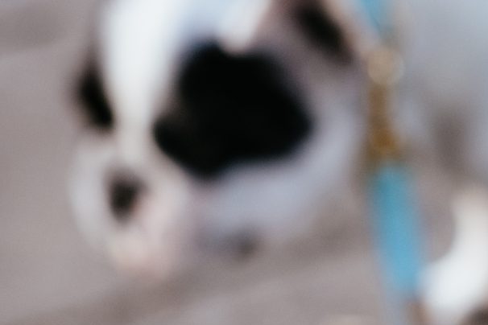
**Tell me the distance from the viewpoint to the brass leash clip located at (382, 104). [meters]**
about 0.940 meters

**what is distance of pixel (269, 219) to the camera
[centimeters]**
about 98.4 centimeters

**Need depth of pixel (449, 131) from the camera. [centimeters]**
about 100.2 centimeters

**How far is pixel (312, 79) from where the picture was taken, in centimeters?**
about 95.2 centimeters

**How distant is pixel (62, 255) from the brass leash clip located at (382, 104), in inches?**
about 18.9 inches

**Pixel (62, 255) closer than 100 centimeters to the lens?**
no

